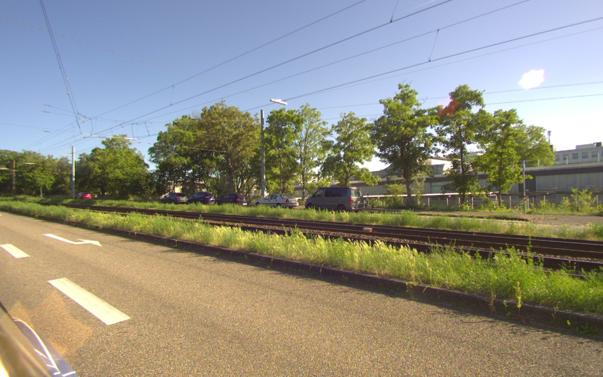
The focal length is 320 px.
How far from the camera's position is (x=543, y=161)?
7808 centimetres

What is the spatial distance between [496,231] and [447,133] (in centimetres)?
1936

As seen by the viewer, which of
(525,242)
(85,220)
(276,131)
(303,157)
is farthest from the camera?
(303,157)

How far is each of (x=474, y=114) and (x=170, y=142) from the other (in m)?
38.6

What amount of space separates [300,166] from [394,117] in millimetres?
17198

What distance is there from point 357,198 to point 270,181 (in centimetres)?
2848

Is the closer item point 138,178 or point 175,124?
point 175,124

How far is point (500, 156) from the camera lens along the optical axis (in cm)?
2462

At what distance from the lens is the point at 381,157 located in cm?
2631

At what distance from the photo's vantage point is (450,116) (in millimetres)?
25116

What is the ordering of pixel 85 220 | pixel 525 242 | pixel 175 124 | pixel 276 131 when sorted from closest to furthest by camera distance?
pixel 525 242 < pixel 85 220 < pixel 276 131 < pixel 175 124

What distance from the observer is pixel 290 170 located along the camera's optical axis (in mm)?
39085

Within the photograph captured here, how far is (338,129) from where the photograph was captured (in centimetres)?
3507

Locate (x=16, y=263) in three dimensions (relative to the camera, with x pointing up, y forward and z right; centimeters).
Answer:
(-157, 683, -614)

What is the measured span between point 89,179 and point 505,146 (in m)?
87.4

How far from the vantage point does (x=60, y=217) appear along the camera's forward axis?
1668 cm

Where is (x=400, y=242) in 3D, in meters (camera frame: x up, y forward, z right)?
(-1.40, 8.54, 2.63)

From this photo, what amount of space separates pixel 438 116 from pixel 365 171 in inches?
415

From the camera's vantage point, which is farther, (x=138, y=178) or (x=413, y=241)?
(x=138, y=178)

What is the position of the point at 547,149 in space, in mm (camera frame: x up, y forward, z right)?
(8951, 76150, 57908)

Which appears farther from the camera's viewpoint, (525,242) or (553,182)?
(553,182)

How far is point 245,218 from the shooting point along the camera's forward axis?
61.0ft

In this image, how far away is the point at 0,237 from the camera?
11253 millimetres
